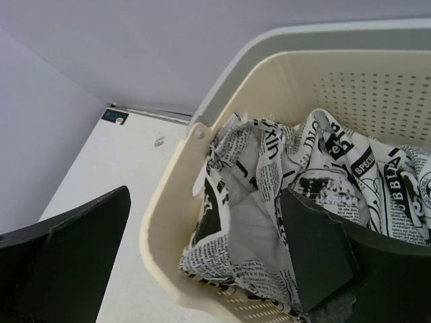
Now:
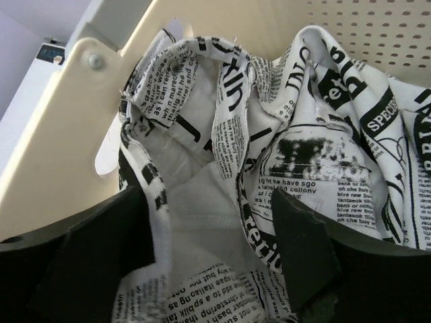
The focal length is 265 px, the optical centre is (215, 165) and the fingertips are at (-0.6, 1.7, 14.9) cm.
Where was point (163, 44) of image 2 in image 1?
[234, 121]
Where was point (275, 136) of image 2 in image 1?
[297, 175]
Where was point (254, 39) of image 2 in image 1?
[282, 114]
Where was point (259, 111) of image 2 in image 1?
[287, 160]
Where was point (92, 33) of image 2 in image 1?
[200, 120]
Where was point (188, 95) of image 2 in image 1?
[244, 149]
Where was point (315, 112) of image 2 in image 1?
[322, 161]
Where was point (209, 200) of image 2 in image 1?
[253, 216]
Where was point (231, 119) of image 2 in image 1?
[270, 164]
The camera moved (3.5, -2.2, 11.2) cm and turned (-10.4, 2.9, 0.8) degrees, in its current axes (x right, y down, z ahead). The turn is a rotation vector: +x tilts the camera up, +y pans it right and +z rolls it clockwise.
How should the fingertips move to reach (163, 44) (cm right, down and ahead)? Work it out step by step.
Same point in image 1: (234, 121)
Lens distortion: small
Corrected for the turn = (234, 121) rotated by (10.4, -2.9, -0.8) degrees = (220, 69)
Parallax in x = 220 - 163 = 57 px
Pixels from centre = 220 - 215 = 5 px
Depth = (focal length * move right - pixels from centre * move ahead) / parallax = (265 * 3.5 - 5 * 11.2) / 57 = (927.5 - 56) / 57 = 871.5 / 57 = 15.3 cm
Right of the camera ~ -3.1 cm
Down from the camera ~ -7.1 cm
Offset = (right, down, depth) - fingertips = (-3.1, -7.1, 15.3) - (-0.6, 1.7, 14.9) = (-2.5, -8.8, 0.4) cm
Is that point where the fingertips would close? no
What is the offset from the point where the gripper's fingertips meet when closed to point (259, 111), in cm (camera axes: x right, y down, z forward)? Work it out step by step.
Same point in image 1: (287, 160)
Lens distortion: small, but the parallax is too slight for a reliable depth
Estimated depth ~ 17.4 cm
Right of the camera = (x - centre x) * depth / focal length = (259 - 215) * 17.4 / 265 = 2.9 cm
Down from the camera = (y - centre y) * depth / focal length = (111 - 165) * 17.4 / 265 = -3.5 cm
Offset = (right, down, depth) - fingertips = (2.9, -3.5, 17.4) - (-0.6, 1.7, 14.9) = (3.5, -5.2, 2.5) cm
Is that point where the fingertips would close? no
